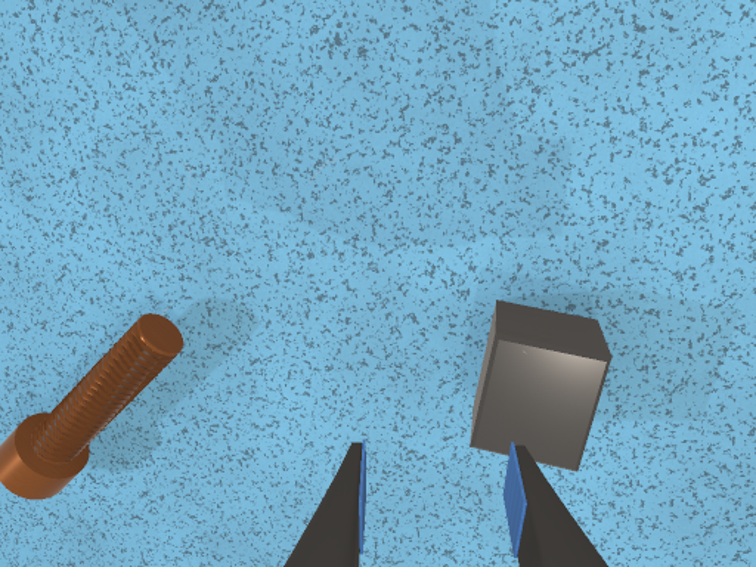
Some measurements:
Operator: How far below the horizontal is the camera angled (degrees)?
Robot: 69 deg
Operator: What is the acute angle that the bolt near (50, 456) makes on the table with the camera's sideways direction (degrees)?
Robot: 45 deg
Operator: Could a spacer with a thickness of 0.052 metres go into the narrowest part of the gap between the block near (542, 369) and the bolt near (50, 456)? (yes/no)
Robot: yes
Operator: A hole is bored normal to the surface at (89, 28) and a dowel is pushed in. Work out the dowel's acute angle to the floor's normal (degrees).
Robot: 0 deg
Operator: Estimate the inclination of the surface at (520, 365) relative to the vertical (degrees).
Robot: 90 deg
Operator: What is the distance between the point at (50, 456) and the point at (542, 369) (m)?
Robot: 0.195 metres
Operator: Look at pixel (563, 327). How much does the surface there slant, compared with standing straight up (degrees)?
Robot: 0 deg
